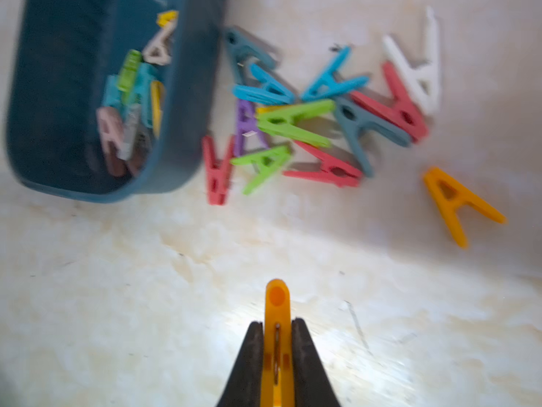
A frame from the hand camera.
> Say which is more distant from the camera: the orange clothespin at <276, 296> or the point at <237, 381>.
It would be the orange clothespin at <276, 296>.
> If I'm looking through this camera, how far away is the point at <433, 320> (centimeters)?
About 16 cm from the camera.
> For the log: distance between the point at <423, 136> and the orange clothespin at <276, 296> (centimeters)?
Approximately 14 cm.
> Of the point at <313, 149> and the point at <165, 345>, which lies nearer to the camera?
That would be the point at <313, 149>.
> Find out if the point at <190, 260> is farther than 51 cm from the camera
(Y/N)
N
> The point at <324, 19> is how far from the camera (centimeters)?
19 cm.
